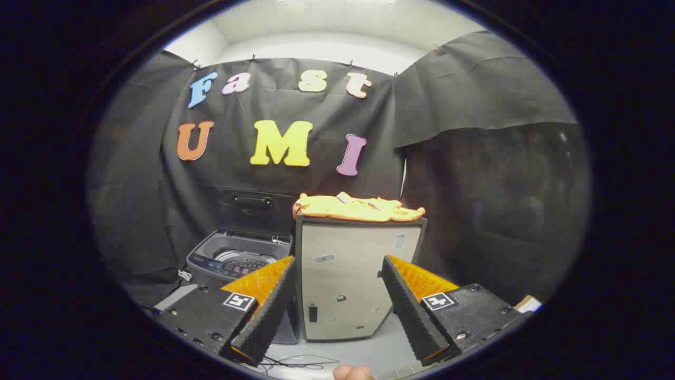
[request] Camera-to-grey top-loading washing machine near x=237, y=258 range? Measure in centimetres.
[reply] around 60 centimetres
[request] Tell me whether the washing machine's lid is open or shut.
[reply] The washing machine's lid is open.
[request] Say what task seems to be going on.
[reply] A gripper seems to be about to handle the yellow-orange cloth, perhaps to load it into the washing machine.
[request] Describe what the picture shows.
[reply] A fisheye view past two gripper jaws shows an open top-loading washing machine beside a pale cabinet with yellow-orange cloth on top, in front of black curtains with colourful letters reading "Fast UMI".
